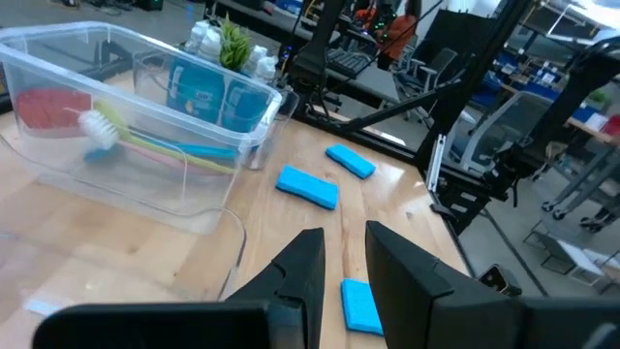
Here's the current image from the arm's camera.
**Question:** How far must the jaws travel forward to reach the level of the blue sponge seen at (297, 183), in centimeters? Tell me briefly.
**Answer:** Roughly 39.2 centimetres.

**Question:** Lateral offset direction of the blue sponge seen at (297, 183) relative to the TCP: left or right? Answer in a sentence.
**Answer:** I'm going with left.

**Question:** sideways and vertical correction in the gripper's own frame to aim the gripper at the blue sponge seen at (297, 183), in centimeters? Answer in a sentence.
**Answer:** Move the gripper 3.6 centimetres left and 13.2 centimetres down.

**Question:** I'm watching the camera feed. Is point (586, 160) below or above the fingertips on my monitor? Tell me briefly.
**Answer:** Point (586, 160) appears above the fingertips in the picture.

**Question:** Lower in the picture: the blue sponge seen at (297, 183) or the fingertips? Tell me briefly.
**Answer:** The fingertips are lower in the picture.

